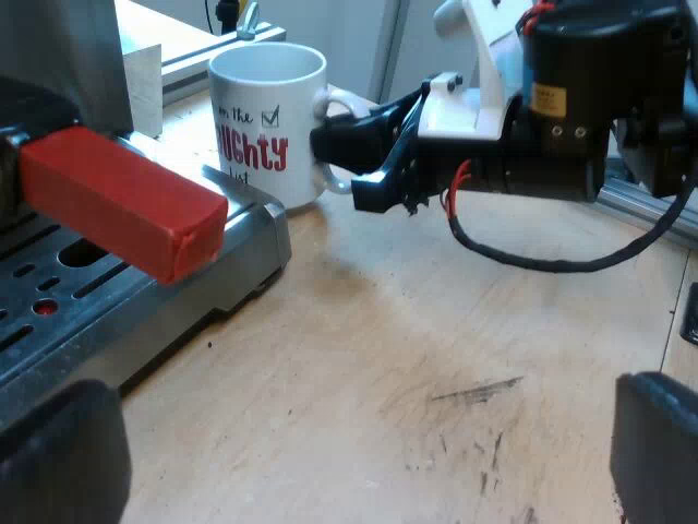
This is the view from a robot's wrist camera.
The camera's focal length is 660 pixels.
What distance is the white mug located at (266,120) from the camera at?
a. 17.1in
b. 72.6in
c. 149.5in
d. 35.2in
a
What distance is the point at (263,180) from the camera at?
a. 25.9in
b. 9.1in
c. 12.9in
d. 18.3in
d
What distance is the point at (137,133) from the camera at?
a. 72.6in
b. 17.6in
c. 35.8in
b
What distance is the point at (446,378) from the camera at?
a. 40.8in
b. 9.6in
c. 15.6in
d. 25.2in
c
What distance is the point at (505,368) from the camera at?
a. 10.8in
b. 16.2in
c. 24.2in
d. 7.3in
b
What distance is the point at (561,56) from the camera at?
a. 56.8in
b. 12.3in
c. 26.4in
b
